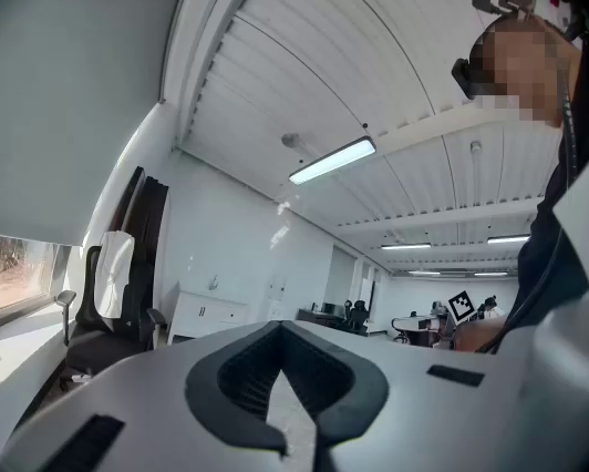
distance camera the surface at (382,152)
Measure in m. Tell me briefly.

The surface at (382,152) has a depth from the camera of 1.720m.

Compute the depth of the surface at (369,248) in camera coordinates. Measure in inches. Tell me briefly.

The range from the camera to the surface at (369,248) is 210.7in.

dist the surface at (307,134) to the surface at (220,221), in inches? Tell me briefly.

The real-world distance between the surface at (307,134) and the surface at (220,221) is approximately 76.3in.

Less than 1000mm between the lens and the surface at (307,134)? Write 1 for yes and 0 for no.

0

